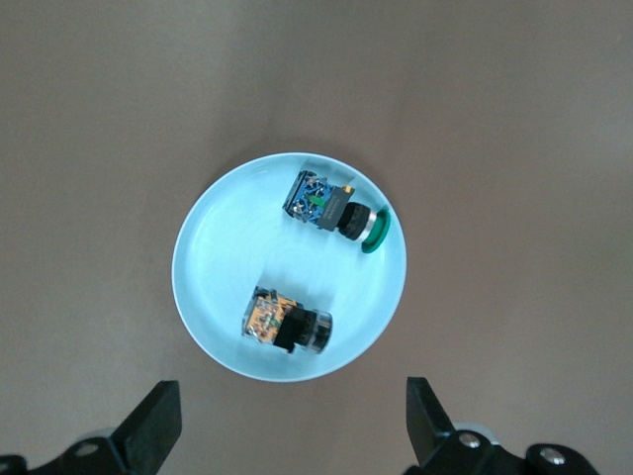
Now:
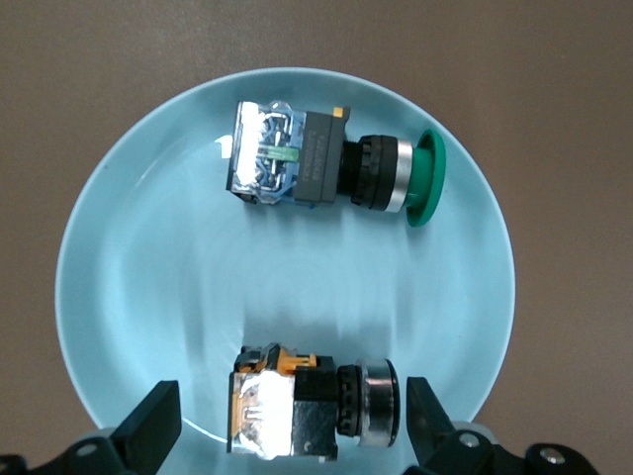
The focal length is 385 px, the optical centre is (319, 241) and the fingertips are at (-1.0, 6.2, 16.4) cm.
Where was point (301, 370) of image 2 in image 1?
[288, 305]
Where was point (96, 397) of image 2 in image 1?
[178, 291]
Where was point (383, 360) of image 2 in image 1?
[328, 313]
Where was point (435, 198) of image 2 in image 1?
[379, 243]
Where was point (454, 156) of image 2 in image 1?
[393, 225]
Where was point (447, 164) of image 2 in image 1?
[389, 228]
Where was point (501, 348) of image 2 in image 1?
[382, 326]
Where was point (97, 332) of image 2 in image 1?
[185, 255]
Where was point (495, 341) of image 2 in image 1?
[380, 321]
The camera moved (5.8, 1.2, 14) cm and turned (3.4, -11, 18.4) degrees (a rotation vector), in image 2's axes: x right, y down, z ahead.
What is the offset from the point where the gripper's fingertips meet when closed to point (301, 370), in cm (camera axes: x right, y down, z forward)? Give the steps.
In image 1: (288, 305)
Lens distortion: small
Corrected for the turn = (288, 305) rotated by (-3.4, 11, -18.4) degrees = (387, 324)
Parallax in x = 387 − 301 = 86 px
Pixels from centre = 387 − 319 = 68 px
Depth = (focal length × move right − pixels from centre × move ahead) / parallax = (385 × 5.8 − 68 × 14) / 86 = (2233 − 952) / 86 = 1281 / 86 = 14.9 cm
Right of the camera = (x − centre x) × depth / focal length = (301 − 319) × 14.9 / 385 = -0.7 cm
Down from the camera = (y − centre y) × depth / focal length = (370 − 241) × 14.9 / 385 = 5.0 cm
Offset = (right, down, depth) − fingertips = (-0.7, 5.0, 14.9) − (-1.0, 6.2, 16.4) = (0.3, -1.2, -1.5) cm
If I closed now, would that point be between the fingertips? maybe
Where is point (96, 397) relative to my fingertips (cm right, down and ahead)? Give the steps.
In image 1: (178, 291)
Lens distortion: small
Corrected for the turn = (178, 291) rotated by (-3.4, 11, -18.4) degrees = (280, 341)
Parallax in x = 280 − 96 = 184 px
Pixels from centre = 280 − 319 = -39 px
Depth = (focal length × move right − pixels from centre × move ahead) / parallax = (385 × 5.8 − (-39) × 14) / 184 = (2233 − (-546)) / 184 = 2779 / 184 = 15.1 cm
Right of the camera ≈ -8.9 cm
Down from the camera ≈ 6.2 cm
Offset = (right, down, depth) − fingertips = (-8.9, 6.2, 15.1) − (-1.0, 6.2, 16.4) = (-7.9, 0.0, -1.3) cm
If I closed now, would that point be between the fingertips? no
